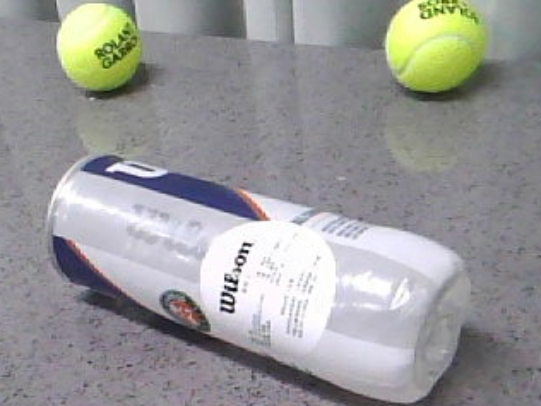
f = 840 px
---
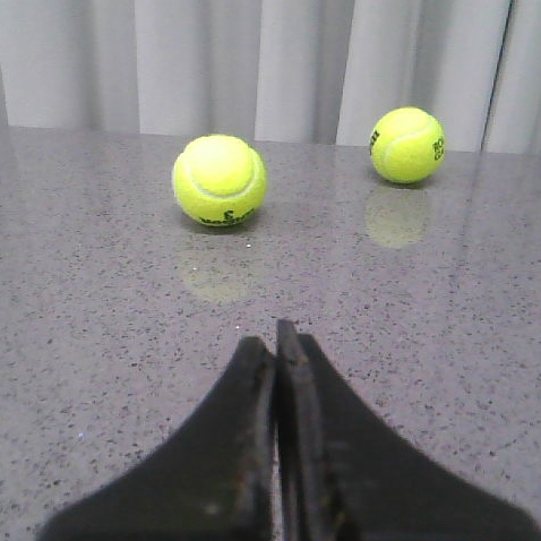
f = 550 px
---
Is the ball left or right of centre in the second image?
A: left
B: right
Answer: B: right
